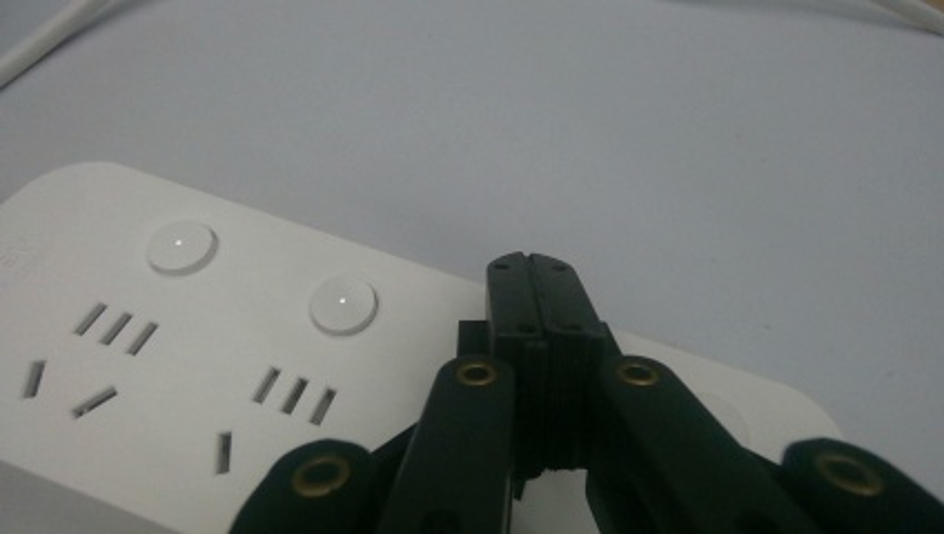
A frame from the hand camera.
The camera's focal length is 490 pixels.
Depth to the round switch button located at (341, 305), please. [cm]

It's 10.9 centimeters away.

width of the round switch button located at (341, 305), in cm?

Somewhere near 1.5 centimeters.

